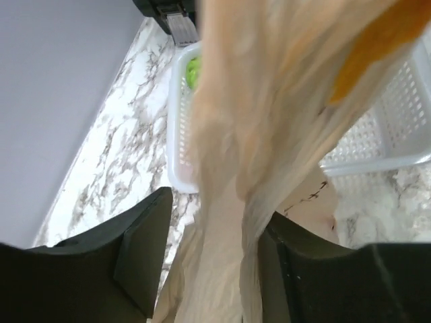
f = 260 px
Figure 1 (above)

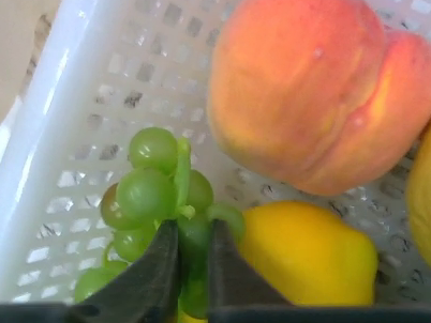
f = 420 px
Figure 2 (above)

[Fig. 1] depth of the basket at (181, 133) Around 421 millimetres.
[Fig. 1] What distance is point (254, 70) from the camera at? Around 101 millimetres.
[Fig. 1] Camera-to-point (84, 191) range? Around 585 millimetres.
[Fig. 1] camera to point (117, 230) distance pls Around 86 millimetres.
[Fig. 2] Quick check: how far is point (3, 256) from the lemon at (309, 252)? Around 99 millimetres.
